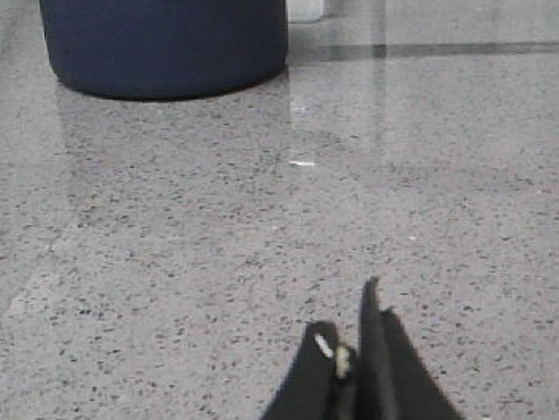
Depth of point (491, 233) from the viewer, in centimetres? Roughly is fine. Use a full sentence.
In camera coordinates, point (491, 233) has a depth of 32 centimetres.

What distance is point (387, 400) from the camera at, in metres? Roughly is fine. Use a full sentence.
Point (387, 400) sits 0.09 metres from the camera.

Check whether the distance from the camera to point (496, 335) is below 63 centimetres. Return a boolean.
true

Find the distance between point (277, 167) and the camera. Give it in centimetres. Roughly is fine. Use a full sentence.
From the lens, point (277, 167) is about 39 centimetres away.

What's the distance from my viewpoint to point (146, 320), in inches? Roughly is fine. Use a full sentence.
Point (146, 320) appears at a camera distance of 11 inches.

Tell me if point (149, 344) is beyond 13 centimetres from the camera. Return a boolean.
true

